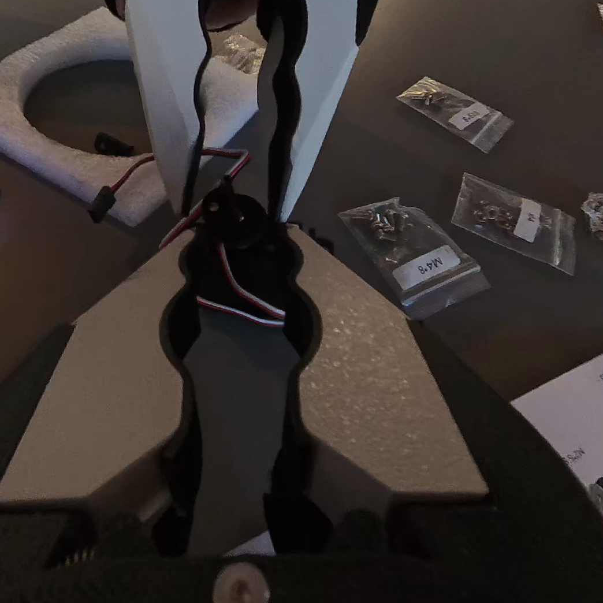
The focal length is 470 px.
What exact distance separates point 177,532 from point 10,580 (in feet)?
0.32

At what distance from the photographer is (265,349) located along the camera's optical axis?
0.18 m

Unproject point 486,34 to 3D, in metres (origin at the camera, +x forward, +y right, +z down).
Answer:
(0.347, 0.133, -0.197)

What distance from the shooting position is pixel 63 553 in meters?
0.06

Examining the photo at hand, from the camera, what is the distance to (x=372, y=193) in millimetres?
238

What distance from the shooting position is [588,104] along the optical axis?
32.0 centimetres

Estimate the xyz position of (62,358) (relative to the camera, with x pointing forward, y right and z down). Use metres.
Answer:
(0.082, -0.045, 0.010)

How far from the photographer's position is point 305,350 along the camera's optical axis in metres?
0.11

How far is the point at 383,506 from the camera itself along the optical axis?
0.07 m

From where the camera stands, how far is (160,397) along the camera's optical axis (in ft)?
0.25

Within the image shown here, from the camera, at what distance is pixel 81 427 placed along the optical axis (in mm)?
71

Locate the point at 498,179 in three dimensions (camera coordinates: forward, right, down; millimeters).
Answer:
(263, 104, -67)

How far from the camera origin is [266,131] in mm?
236
